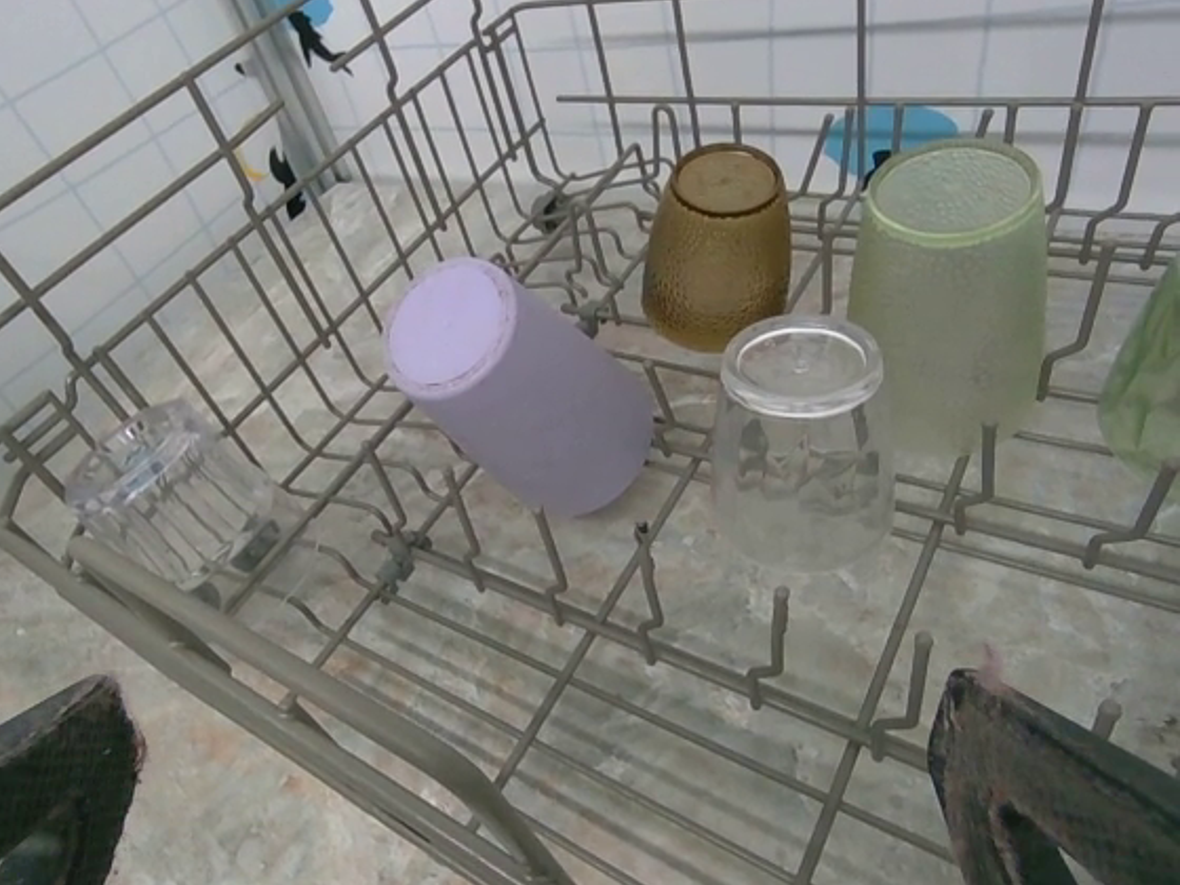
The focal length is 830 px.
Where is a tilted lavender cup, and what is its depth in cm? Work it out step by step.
Pixel: (527, 407)
Edge pixels: (465, 454), (571, 320)
Span in the image = √((571 − 465)² + (454 − 320)²) = 171 px
Actual span ≈ 7.1 cm
Depth = focal length × actual span ÷ span in the image = 830 × 7.1 ÷ 171 = 34.5 cm
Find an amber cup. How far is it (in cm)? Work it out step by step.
Pixel: (721, 245)
Edge pixels: (707, 350), (733, 143)
Span in the image = √((733 − 707)² + (350 − 143)²) = 209 px
Actual span ≈ 9.8 cm
Depth = focal length × actual span ÷ span in the image = 830 × 9.8 ÷ 209 = 38.9 cm
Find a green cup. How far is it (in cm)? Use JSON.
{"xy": [945, 291], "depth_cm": 29.6}
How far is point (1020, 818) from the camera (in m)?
0.079
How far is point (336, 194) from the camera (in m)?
0.828
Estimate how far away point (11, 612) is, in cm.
51.0
